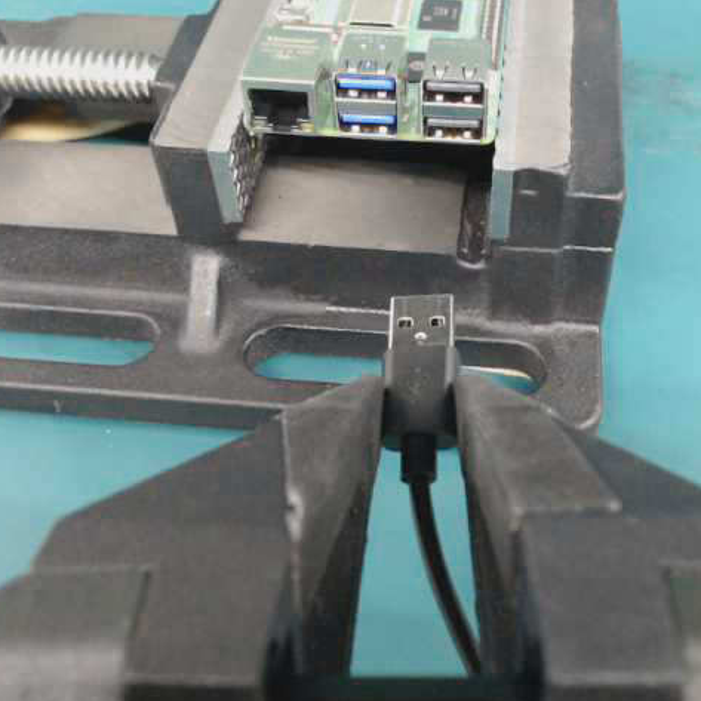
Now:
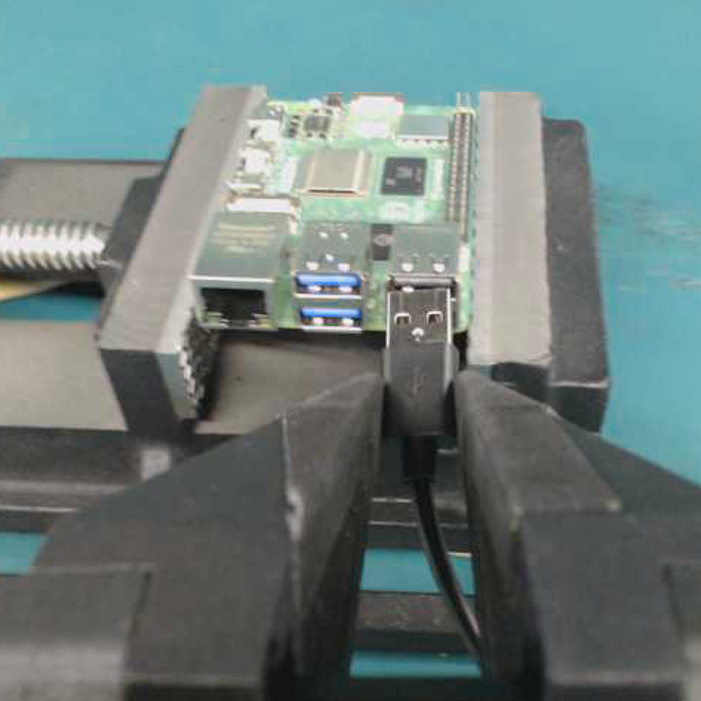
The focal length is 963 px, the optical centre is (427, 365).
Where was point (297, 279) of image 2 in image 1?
[337, 82]
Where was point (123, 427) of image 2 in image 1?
[174, 232]
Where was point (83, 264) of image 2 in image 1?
[139, 92]
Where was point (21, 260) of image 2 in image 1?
[82, 87]
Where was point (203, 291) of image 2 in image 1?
[252, 93]
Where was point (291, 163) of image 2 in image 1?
[334, 1]
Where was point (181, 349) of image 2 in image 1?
[230, 150]
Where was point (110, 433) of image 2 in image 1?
[162, 238]
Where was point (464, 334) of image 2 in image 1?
[491, 145]
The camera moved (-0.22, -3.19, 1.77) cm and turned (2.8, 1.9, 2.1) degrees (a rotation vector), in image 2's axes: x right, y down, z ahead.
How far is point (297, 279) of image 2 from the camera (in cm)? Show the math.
Match in image 1: (337, 82)
Lens distortion: small
Without the rotation = (337, 82) rotated by (-2.8, -1.9, -2.1) degrees = (297, 135)
Disparity in y = 135 − 279 = -144 px
Pixels from centre = 135 − 365 = -230 px
Depth = (focal length × move down − pixels from centre × move ahead) ÷ disparity = (963 × (-3.19) − (-230) × 1.77) ÷ (-144) = (-3071.97 − (-407.1)) ÷ (-144) = -2664.87 ÷ (-144) = 18.5 cm
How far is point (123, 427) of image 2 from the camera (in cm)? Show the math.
Match in image 1: (174, 232)
Lens distortion: small
Without the rotation = (174, 232) rotated by (-2.8, -1.9, -2.1) degrees = (137, 289)
Disparity in y = 289 − 427 = -138 px
Pixels from centre = 289 − 365 = -76 px
Depth = (focal length × move down − pixels from centre × move ahead) ÷ disparity = (963 × (-3.19) − (-76) × 1.77) ÷ (-138) = (-3071.97 − (-134.52)) ÷ (-138) = -2937.45 ÷ (-138) = 21.3 cm
